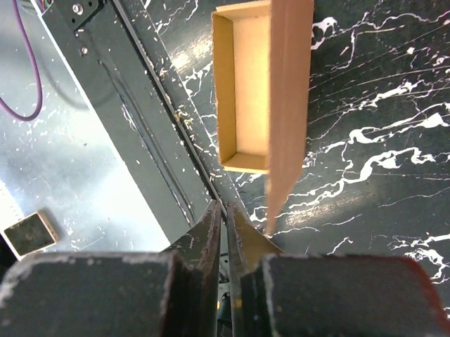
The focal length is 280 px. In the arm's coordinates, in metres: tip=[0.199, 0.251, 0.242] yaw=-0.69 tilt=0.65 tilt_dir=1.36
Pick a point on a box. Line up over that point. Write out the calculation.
Box: pixel (261, 38)
Going straight down, the gripper lands at: (285, 135)
Offset right in the picture ≈ -0.033 m
Offset up in the picture ≈ 0.118 m
Picture right, in the arm's axes = (cos(yaw), sin(yaw)) = (cos(-0.69), sin(-0.69)) = (0.771, -0.637)
Picture up, in the arm's axes = (-sin(yaw), cos(yaw)) = (0.637, 0.771)
Move = offset right · picture right + offset up · picture up = -0.033 · (0.771, -0.637) + 0.118 · (0.637, 0.771) = (0.050, 0.112) m
Goal = tip + move = (0.199, 0.251) + (0.050, 0.112) = (0.249, 0.363) m
Distance to move = √(0.050² + 0.112²) = 0.123 m
Lined up before moving (within 0.02 m)? 0.123 ≥ 0.02, so no
